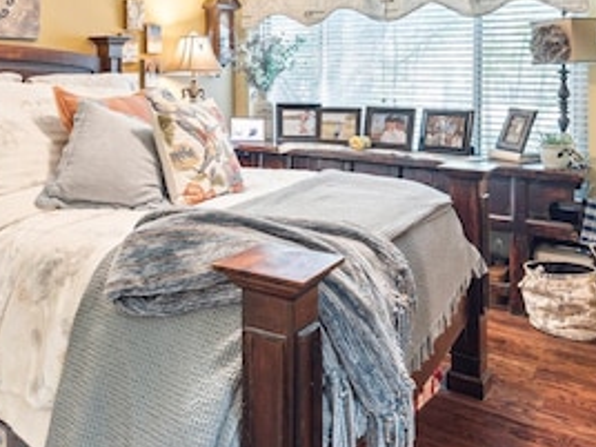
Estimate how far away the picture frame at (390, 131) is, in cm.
419.5
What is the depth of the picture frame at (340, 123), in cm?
438.7
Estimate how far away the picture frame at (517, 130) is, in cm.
378.5
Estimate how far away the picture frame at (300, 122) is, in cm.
455.5
